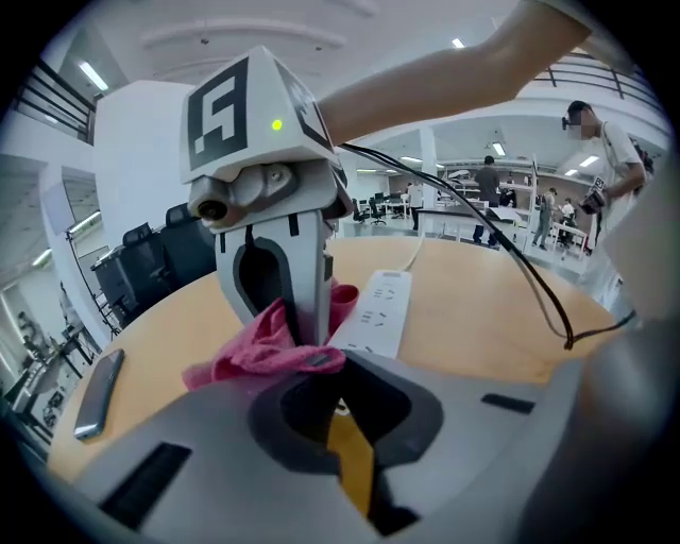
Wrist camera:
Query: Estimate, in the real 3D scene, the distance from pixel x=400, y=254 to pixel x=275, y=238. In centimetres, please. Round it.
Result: 34 centimetres
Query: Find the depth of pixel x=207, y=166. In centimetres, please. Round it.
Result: 9 centimetres
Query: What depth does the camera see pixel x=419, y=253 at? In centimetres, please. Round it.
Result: 38 centimetres
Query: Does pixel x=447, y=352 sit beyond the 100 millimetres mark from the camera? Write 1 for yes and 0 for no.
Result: 1
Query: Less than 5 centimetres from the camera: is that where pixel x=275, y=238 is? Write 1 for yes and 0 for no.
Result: 0
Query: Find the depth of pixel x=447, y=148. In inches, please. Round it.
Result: 153 inches
